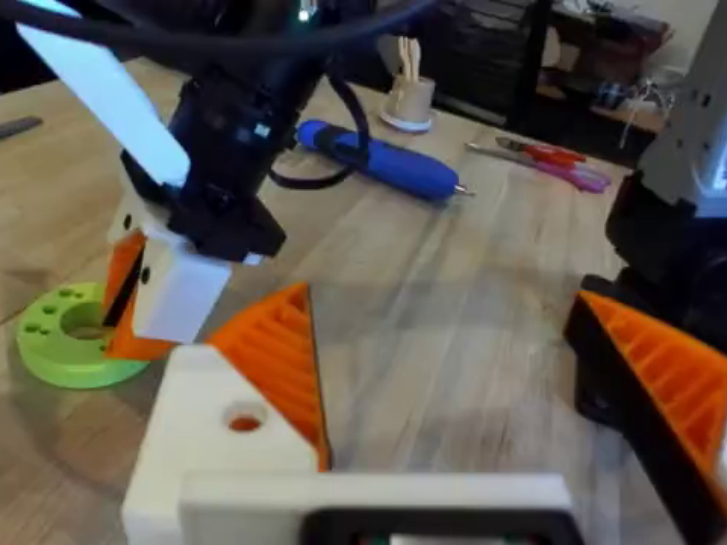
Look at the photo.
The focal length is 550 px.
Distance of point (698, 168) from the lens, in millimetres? 360 millimetres.
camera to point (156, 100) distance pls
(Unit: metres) 0.722 metres.
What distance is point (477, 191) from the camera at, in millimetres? 702 millimetres.
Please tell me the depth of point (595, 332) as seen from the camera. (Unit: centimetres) 15.8 centimetres.
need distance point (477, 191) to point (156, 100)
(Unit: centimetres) 43.9 centimetres.
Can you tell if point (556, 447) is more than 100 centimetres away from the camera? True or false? False.
